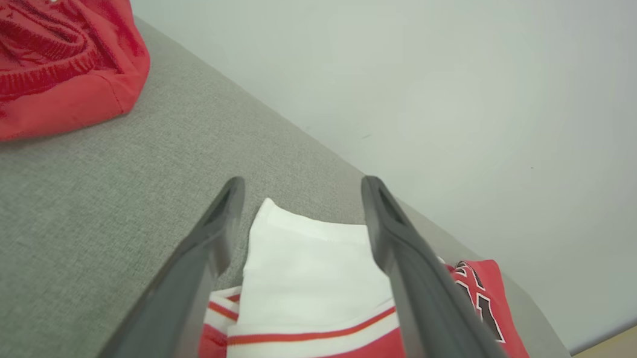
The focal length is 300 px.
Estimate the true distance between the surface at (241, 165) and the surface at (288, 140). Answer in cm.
11.5 cm
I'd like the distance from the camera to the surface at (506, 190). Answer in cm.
78.2 cm
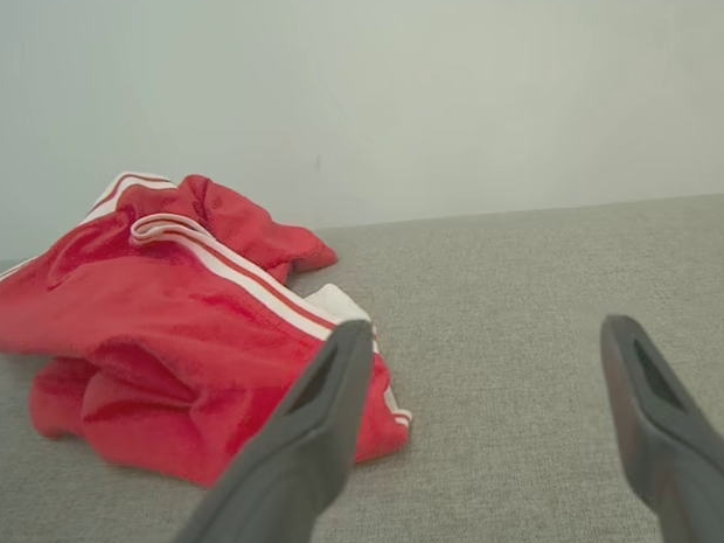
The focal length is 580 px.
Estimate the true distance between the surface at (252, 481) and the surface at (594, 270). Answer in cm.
31.4 cm
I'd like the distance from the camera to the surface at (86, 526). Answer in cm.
25.5 cm
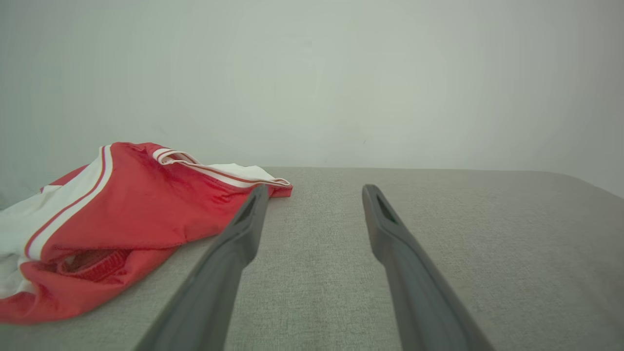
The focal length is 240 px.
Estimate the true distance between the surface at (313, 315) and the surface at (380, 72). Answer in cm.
60.4 cm
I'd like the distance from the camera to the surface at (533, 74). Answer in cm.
66.4 cm
